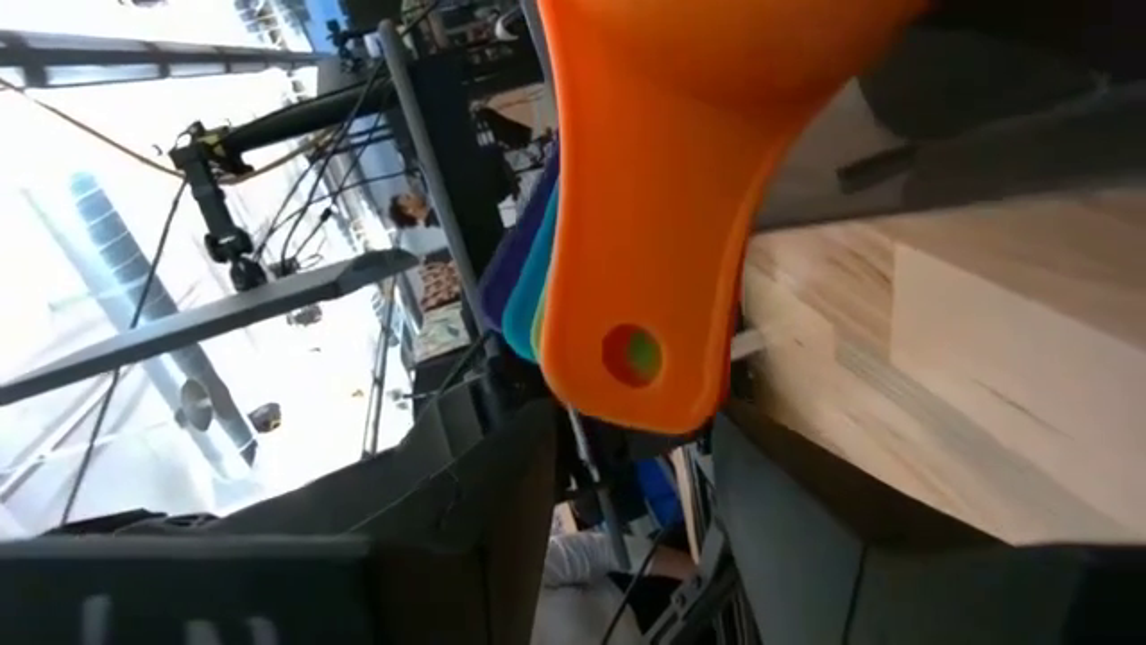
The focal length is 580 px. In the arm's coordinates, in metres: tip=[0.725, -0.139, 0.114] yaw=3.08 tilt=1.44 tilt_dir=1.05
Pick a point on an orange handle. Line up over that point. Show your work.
Orange handle: pixel (625, 350)
Spot straight below the gripper: (1088, 294)
Error right in the image ~ -0.013 m
Error up in the image ~ 0.020 m (measured in the arm's xy plane; from this camera angle, the point appears below the landing spot)
Image right, in the arm's axes = (cos(yaw), sin(yaw)) = (cos(3.08), sin(3.08)) = (-0.998, 0.062)
Image up, in the arm's axes = (-sin(yaw), cos(yaw)) = (-0.062, -0.998)
Move = error right * image right + error up * image up = -0.013 * (-0.998, 0.062) + 0.020 * (-0.062, -0.998) = (0.012, -0.021) m
New position = tip + move = (0.725, -0.139) + (0.012, -0.021) = (0.737, -0.160) m
Distance to move = sqrt(0.012**2 + (-0.021)**2) = 0.024 m
Lined up before the move (within 0.02 m)? 0.024 >= 0.02, so no
